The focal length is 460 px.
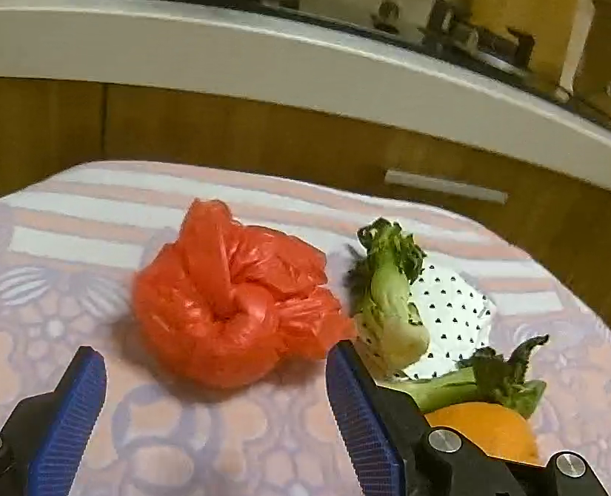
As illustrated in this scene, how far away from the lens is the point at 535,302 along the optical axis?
31.1cm

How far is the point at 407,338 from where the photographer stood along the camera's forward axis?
0.20 m

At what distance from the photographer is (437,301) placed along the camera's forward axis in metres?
0.25

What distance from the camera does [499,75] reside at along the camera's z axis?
43.3cm

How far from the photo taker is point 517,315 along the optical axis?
0.29 metres

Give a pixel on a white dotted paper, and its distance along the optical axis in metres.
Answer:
[459,317], 0.248 metres

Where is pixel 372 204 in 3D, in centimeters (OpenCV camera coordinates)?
(5.1, -3.2, 33.9)

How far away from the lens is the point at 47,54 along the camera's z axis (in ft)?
0.83

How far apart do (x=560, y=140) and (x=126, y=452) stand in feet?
1.47

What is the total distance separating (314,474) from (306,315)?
0.07 m

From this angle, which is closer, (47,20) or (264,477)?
(264,477)

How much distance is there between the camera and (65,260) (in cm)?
20.6

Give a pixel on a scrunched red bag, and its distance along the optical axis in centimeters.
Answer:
(237, 306), 17.1 centimeters

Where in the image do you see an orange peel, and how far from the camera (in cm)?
(489, 431), 15.3 cm

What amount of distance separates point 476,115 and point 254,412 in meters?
0.30

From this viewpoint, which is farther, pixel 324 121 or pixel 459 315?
pixel 324 121

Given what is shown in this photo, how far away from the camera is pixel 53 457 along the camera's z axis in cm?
7.1

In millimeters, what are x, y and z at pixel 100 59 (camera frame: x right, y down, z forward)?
(-134, -129, 267)

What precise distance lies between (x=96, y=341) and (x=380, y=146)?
27.5 centimetres

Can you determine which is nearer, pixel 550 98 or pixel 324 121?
pixel 324 121
